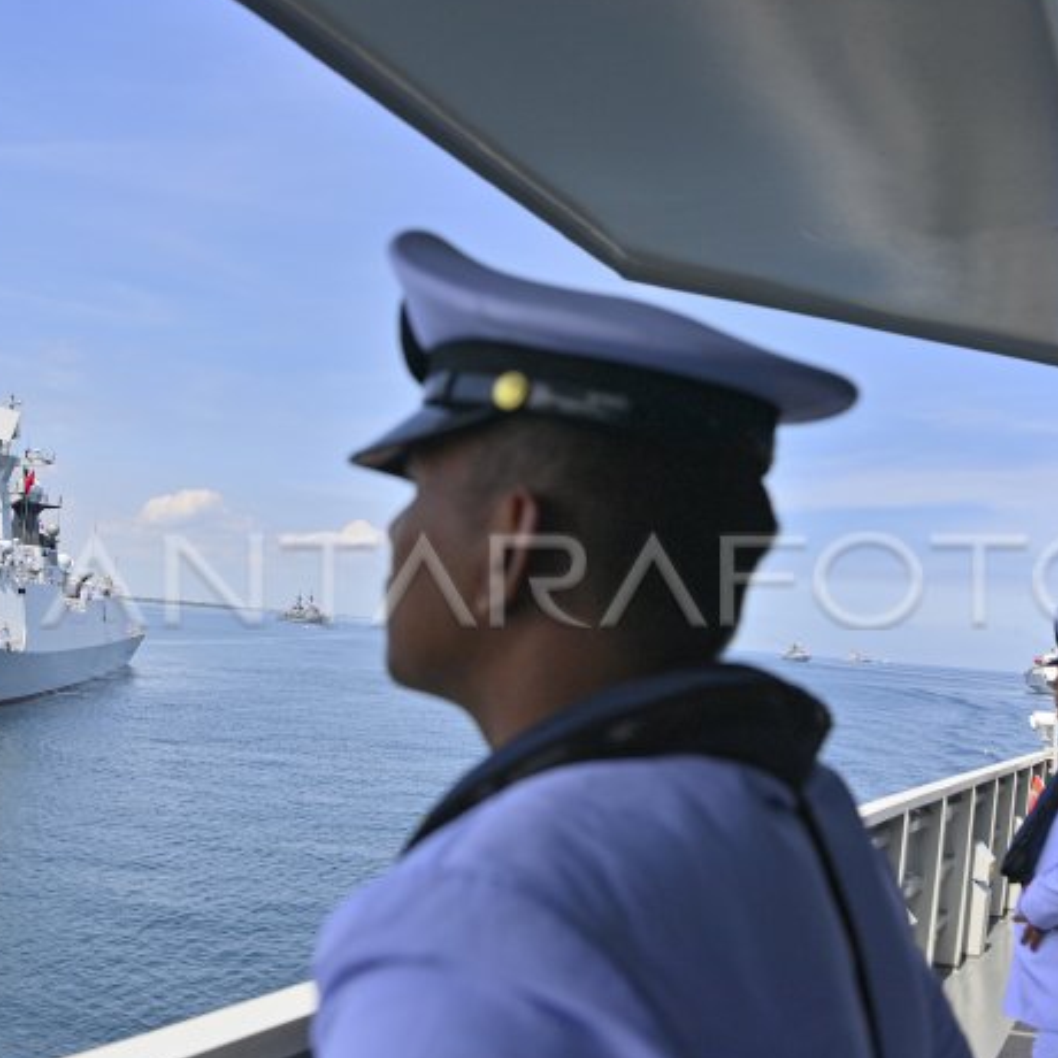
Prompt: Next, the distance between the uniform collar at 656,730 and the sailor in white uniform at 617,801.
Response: 61 mm

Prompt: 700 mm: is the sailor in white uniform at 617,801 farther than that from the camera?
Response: Yes

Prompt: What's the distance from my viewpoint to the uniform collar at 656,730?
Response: 1004 mm

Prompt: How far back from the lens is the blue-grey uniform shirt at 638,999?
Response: 920 mm

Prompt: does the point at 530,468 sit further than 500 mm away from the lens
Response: Yes

